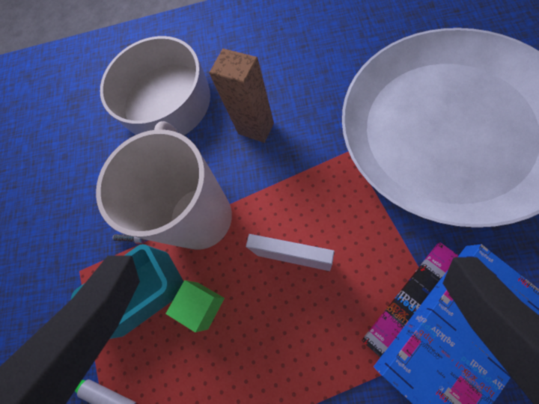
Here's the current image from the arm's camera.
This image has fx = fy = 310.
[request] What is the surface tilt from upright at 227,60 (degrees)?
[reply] Approximately 90 degrees.
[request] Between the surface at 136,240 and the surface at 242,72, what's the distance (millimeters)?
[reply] Approximately 209 millimetres.
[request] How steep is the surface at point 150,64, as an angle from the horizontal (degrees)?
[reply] Approximately 85 degrees.
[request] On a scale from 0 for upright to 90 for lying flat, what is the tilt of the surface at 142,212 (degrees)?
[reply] Approximately 5 degrees.
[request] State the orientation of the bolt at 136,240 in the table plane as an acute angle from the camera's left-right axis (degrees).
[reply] Approximately 3 degrees.
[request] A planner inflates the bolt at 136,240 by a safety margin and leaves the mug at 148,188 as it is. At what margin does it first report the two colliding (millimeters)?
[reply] Approximately 28 millimetres.
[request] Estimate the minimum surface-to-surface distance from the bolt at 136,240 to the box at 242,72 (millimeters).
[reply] Approximately 159 millimetres.
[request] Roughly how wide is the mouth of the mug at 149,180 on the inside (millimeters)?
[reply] Approximately 82 millimetres.
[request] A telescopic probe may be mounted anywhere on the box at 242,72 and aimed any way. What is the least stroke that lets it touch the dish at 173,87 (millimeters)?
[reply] Approximately 51 millimetres.
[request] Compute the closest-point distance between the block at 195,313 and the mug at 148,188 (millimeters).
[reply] Approximately 32 millimetres.
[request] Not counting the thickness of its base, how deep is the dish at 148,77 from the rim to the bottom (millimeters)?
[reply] Approximately 42 millimetres.
